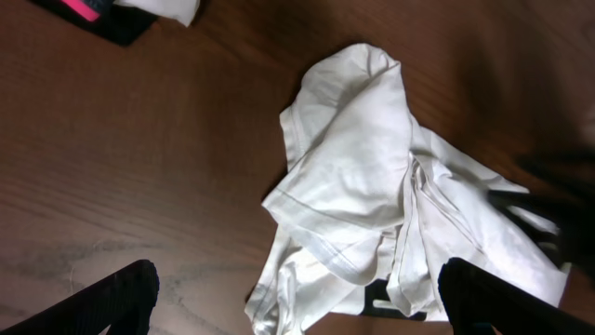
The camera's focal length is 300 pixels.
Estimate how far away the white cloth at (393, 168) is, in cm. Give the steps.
Actual size ≈ 28.9 cm
Edge pixels: (382, 51), (408, 315)
Size in the image = √((408 − 382)² + (315 − 51)²) = 265 px
Distance = focal length × actual size / size in the image = 300 × 28.9 / 265 = 32.7 cm
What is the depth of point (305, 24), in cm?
31.2
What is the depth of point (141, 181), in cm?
26.2
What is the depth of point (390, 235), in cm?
31.7
